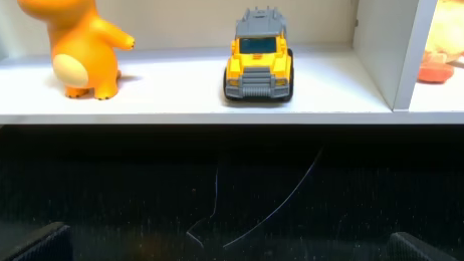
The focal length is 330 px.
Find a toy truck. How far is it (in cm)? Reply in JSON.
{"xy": [259, 71], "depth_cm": 28.1}
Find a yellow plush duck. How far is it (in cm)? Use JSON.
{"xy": [455, 20], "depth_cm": 31.0}
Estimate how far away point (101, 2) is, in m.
0.46
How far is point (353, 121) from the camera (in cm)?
28.9
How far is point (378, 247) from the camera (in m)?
0.27
